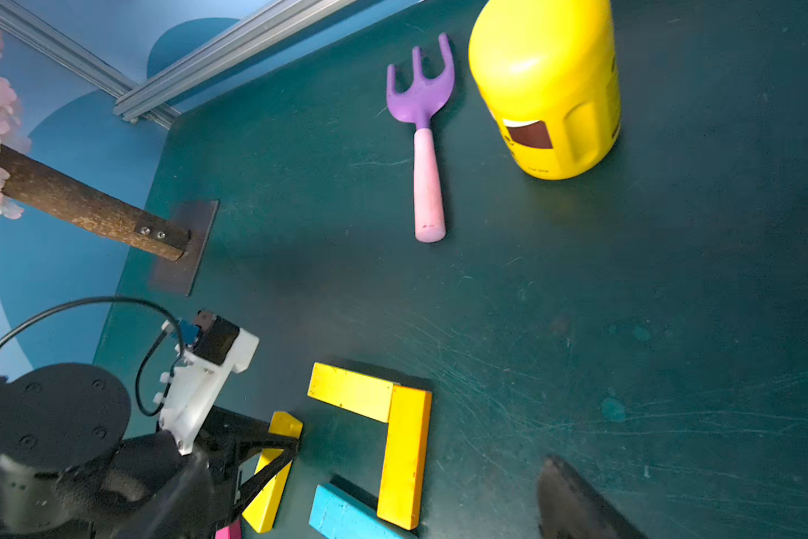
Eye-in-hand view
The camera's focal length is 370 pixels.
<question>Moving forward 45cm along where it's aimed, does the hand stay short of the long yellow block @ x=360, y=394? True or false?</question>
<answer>false</answer>
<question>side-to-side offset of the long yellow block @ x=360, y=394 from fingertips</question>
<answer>left by 0.6cm</answer>
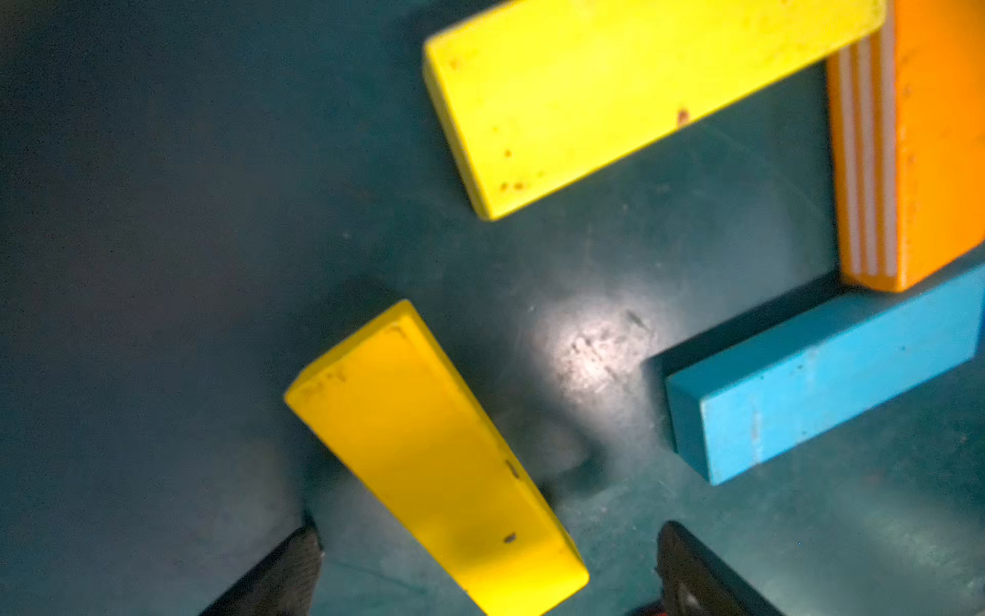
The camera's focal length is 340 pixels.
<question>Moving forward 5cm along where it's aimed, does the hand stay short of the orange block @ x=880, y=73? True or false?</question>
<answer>false</answer>
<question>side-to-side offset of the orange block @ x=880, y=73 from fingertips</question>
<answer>right by 8.4cm</answer>
